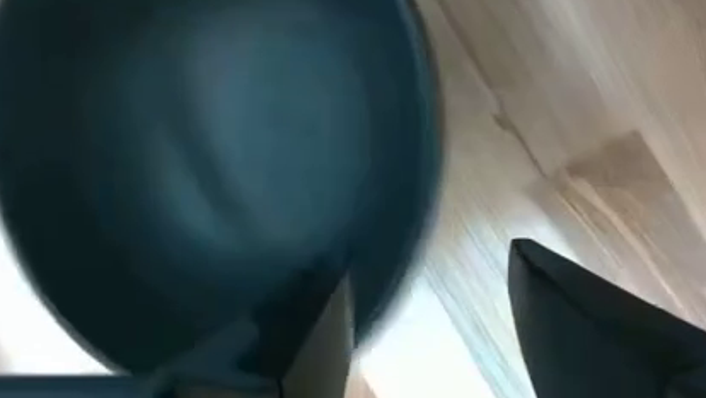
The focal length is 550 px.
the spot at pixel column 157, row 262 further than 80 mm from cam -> yes
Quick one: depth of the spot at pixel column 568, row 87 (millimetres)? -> 173
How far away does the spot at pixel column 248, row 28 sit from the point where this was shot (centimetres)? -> 19.1
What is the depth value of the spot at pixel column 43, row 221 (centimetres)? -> 18.2
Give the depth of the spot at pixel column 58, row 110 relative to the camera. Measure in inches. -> 7.4
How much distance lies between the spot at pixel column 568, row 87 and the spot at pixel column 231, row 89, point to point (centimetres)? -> 11.7
